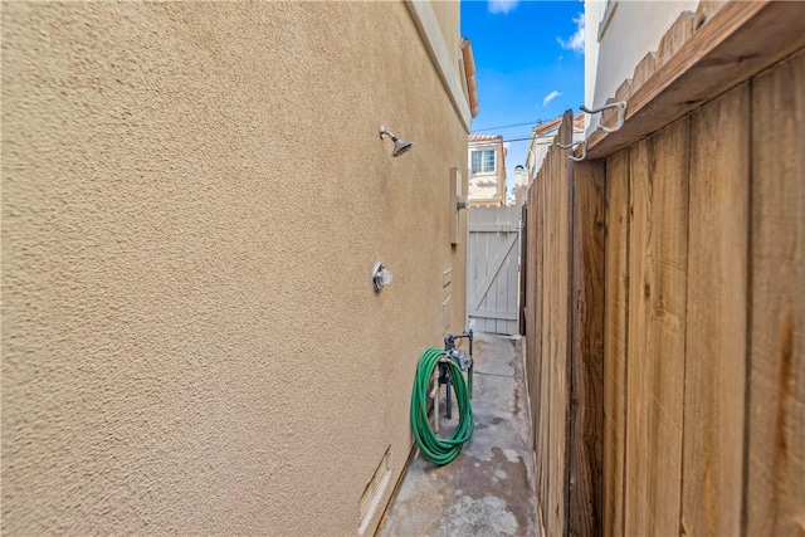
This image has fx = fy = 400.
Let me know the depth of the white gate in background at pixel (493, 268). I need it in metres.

4.710 m

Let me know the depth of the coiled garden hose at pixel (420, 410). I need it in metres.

2.461 m

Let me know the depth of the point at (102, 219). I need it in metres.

1.161 m

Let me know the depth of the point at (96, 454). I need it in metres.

1.154 m

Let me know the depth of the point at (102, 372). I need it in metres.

1.160 m

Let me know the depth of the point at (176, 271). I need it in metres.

1.248 m

